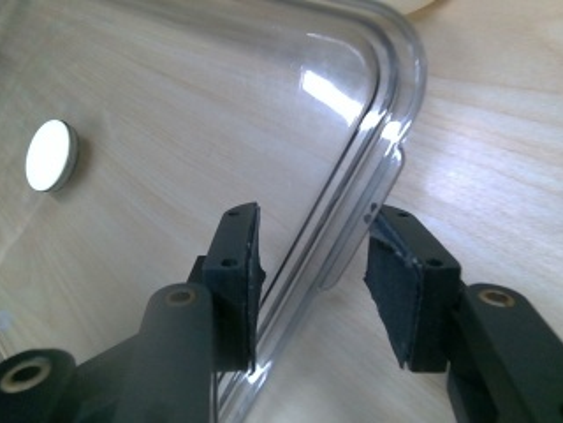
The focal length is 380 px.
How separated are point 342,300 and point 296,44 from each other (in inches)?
3.68

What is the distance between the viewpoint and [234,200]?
0.14 m

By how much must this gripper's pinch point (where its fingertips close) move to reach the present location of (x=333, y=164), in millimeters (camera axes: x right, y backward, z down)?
(8, -12, -21)

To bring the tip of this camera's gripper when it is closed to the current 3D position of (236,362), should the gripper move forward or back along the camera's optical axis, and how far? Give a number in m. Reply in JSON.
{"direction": "back", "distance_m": 0.038}

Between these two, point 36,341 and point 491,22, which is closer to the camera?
point 491,22

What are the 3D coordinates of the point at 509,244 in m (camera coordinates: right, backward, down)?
(0.058, -0.097, 0.008)

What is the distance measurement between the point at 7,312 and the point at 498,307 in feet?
0.71

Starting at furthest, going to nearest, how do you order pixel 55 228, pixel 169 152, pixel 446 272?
pixel 55 228 → pixel 169 152 → pixel 446 272

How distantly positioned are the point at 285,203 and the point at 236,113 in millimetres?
44

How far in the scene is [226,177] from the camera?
144 millimetres

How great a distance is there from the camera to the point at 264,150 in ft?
0.45

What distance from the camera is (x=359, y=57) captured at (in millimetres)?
128

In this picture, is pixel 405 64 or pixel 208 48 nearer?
pixel 405 64

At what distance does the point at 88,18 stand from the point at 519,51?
0.717 feet

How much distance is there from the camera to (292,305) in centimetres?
12.0

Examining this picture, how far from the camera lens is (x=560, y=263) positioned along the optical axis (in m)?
0.09

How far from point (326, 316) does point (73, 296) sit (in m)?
0.12

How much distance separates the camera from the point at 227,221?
8.9 centimetres

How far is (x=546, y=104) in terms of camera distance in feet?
0.33

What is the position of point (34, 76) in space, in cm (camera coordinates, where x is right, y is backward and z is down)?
(-15.1, -23.2, -8.3)

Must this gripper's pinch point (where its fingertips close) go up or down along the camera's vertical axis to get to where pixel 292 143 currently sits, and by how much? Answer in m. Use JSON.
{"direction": "up", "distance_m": 0.030}

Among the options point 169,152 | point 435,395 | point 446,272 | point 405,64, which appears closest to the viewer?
point 446,272

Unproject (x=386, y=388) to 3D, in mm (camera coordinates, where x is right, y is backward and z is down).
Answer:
(28, -103, 48)

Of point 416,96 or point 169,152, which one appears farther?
point 169,152

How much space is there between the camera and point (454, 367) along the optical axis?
2.71 inches

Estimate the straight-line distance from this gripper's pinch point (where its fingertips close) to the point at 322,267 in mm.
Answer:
13

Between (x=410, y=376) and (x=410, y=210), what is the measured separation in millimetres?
45
